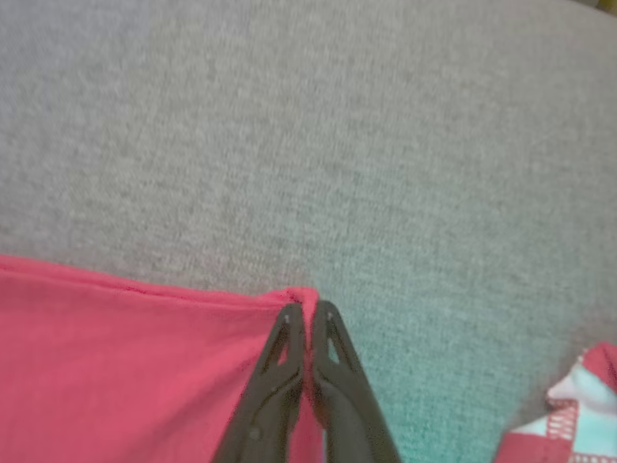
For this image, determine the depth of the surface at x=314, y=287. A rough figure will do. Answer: 111 mm
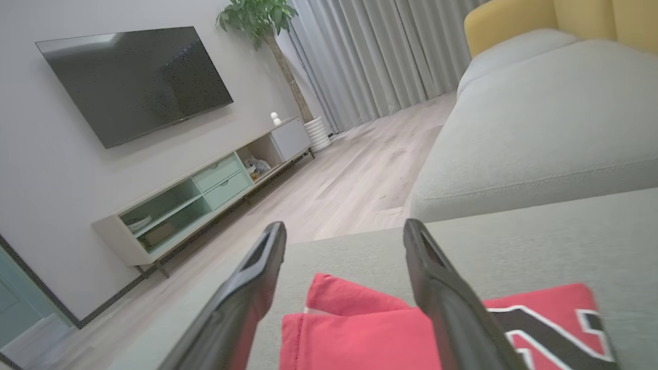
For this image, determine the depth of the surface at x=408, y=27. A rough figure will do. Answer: 3220 mm
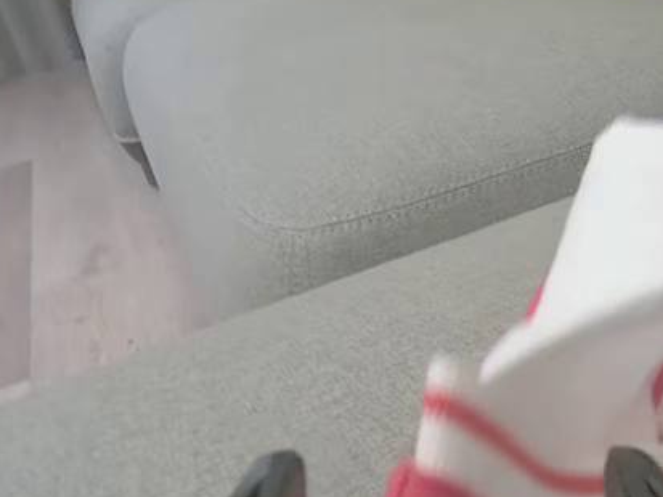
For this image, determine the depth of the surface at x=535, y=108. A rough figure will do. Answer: 569 mm
